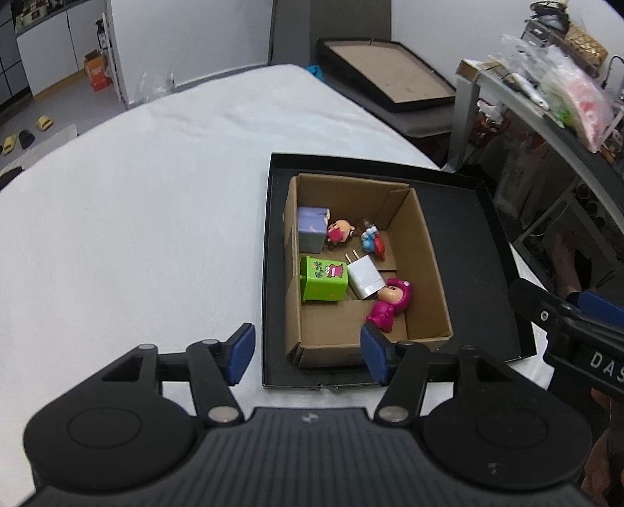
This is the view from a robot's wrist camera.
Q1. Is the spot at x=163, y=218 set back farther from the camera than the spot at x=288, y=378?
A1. Yes

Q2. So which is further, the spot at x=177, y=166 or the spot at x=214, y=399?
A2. The spot at x=177, y=166

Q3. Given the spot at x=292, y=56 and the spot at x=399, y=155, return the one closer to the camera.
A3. The spot at x=399, y=155

